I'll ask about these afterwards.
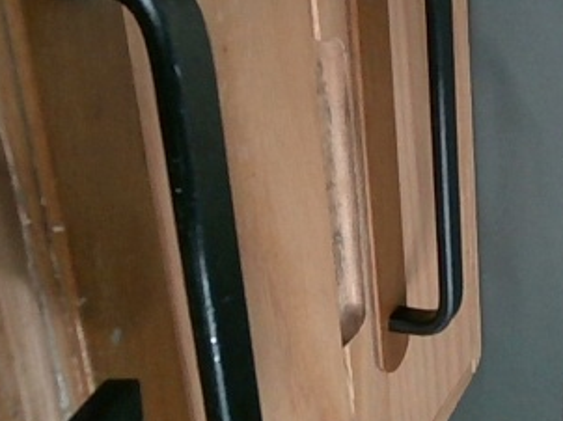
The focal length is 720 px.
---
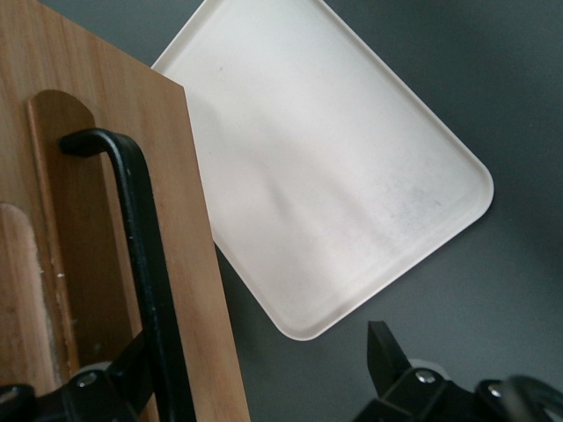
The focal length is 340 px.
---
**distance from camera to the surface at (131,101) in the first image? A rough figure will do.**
approximately 7in

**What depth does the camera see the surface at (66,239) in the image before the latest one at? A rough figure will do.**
approximately 7in

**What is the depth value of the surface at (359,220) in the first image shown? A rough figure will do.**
approximately 12in

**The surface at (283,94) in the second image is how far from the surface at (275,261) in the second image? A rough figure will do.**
approximately 7in

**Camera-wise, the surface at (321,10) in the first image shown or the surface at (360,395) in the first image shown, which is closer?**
the surface at (321,10) in the first image shown

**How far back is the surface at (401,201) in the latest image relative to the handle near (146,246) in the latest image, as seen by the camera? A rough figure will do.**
approximately 9in

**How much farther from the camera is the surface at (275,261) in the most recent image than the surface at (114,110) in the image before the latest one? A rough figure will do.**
8in

